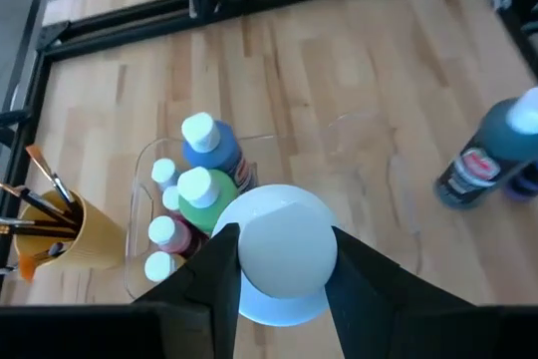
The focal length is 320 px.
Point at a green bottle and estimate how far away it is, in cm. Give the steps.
Location: (207, 190)
Endpoints: (186, 219), (219, 170)
Size in pixels = √((219 − 186)² + (219 − 170)²) = 59 px
Physical size ≈ 4.8 cm
Depth = focal length × physical size ÷ size in pixels = 320 × 4.8 ÷ 59 = 26.0 cm
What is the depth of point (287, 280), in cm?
8.5
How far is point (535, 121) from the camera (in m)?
0.225
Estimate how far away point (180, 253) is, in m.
0.326
